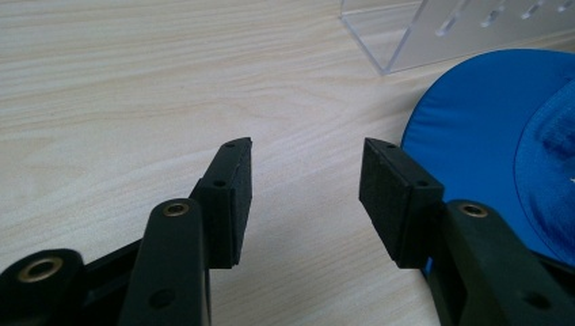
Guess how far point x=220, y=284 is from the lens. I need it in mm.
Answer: Looks like 119 millimetres.
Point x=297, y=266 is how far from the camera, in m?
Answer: Maybe 0.126 metres.
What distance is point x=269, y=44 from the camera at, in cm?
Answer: I'd estimate 19.5 centimetres.
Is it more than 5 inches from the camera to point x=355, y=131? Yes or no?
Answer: yes
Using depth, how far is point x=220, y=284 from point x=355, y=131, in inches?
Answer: Somewhere around 4.2 inches.
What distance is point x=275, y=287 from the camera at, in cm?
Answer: 12.1 centimetres.
